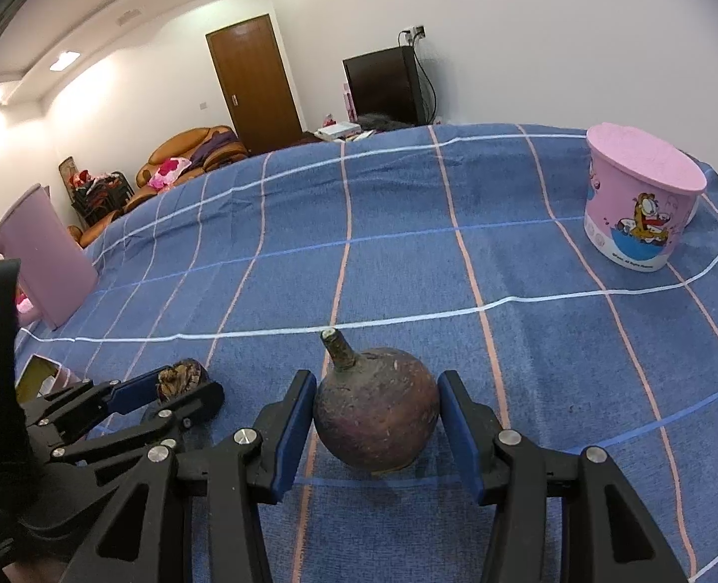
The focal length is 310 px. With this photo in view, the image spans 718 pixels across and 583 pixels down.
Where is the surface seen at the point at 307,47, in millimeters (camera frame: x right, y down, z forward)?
(-587, -2581, 2442)

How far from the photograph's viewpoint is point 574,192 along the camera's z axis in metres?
0.218

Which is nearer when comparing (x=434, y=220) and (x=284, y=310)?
(x=284, y=310)

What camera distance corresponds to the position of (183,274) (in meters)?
0.289

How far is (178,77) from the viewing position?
2.729 meters

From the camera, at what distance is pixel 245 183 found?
0.302 metres

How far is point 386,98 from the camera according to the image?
1448 mm

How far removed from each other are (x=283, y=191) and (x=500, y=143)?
0.213 meters

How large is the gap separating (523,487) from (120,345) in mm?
323

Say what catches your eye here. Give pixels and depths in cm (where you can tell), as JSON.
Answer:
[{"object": "wrinkled fruit", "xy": [181, 376], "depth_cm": 15.7}, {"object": "stem", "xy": [341, 350], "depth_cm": 10.2}, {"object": "pink lidded cartoon tub", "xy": [641, 199]}, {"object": "pink box", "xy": [41, 253]}]

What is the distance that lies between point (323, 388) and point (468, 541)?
0.084 meters

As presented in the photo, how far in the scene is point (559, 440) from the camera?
0.323 feet

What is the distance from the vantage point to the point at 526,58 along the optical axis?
0.704m

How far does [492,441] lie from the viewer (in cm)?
7.0

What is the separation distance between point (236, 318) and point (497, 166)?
250mm

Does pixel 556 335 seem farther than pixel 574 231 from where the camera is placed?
No

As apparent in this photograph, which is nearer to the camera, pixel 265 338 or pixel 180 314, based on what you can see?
pixel 265 338

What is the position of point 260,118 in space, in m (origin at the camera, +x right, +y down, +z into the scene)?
(-1.392, -2.393, 3.603)
